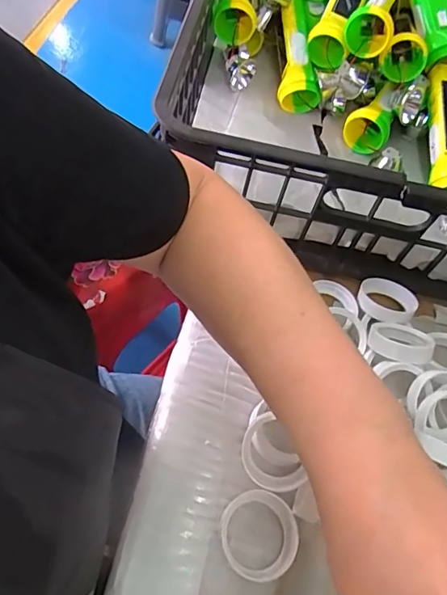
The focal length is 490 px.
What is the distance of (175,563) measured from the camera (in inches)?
13.22

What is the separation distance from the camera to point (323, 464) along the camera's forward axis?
0.214 meters

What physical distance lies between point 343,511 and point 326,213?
27.2 cm

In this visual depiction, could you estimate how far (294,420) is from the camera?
0.770ft

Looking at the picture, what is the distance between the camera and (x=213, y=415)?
0.388m

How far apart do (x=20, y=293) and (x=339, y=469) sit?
15.5 cm

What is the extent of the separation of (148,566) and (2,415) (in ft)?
0.626

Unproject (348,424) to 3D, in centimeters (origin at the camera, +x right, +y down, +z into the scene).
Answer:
(5.3, 5.3, 21.3)

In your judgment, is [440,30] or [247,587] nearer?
[247,587]

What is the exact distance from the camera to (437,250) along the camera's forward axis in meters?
0.441

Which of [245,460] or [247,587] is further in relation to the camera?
[245,460]

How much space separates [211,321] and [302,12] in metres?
0.434

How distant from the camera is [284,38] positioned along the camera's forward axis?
55.5cm

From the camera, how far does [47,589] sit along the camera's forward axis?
228mm

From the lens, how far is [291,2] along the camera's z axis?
1.736 feet

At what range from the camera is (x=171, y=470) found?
366mm

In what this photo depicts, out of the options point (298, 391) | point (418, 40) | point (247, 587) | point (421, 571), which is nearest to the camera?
point (421, 571)

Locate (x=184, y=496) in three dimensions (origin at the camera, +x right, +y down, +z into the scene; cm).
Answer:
(-2.7, 13.9, 35.7)

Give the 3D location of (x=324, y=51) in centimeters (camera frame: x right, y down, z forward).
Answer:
(11.4, -27.7, 53.2)

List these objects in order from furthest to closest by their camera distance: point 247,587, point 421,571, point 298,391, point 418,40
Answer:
point 418,40 > point 247,587 > point 298,391 > point 421,571

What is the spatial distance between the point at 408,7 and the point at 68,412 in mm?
590

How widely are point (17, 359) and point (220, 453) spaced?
0.675 feet

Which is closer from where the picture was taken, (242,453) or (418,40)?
(242,453)
